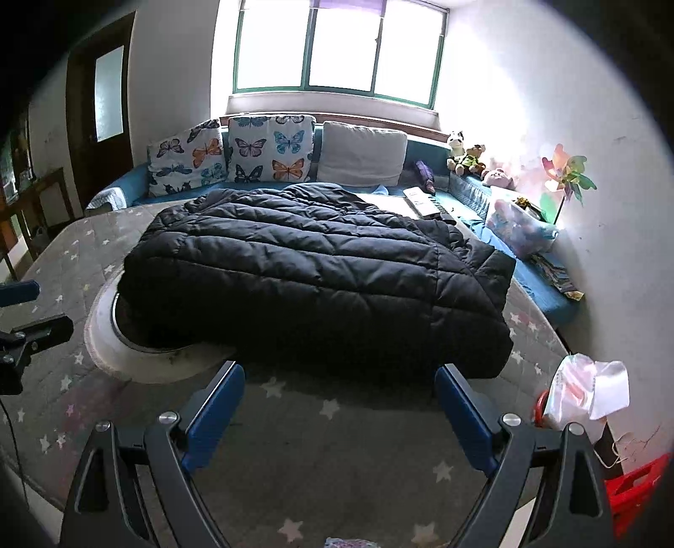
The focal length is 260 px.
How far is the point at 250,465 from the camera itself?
0.148 m

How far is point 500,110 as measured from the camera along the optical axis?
112.8 centimetres

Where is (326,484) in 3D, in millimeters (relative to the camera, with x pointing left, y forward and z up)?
(7, 147, -139)

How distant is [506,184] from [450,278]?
1462mm

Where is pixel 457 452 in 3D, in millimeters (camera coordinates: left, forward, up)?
(-103, 171, -139)

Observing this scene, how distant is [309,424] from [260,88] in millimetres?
2318

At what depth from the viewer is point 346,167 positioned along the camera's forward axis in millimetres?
1439

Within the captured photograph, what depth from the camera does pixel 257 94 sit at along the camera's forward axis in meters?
1.577

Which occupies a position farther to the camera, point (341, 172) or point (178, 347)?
point (341, 172)

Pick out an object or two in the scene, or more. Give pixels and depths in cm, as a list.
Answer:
- sofa [127,190]: 99.6 cm

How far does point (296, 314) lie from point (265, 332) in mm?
30

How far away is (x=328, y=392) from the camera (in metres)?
0.213

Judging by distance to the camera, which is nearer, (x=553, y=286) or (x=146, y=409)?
(x=146, y=409)

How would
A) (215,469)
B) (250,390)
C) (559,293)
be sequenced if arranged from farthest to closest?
(559,293), (250,390), (215,469)

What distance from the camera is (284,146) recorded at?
4.387 feet

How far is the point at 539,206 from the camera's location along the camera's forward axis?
896 mm

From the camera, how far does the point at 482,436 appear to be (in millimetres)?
64

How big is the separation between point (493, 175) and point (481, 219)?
29.1 cm
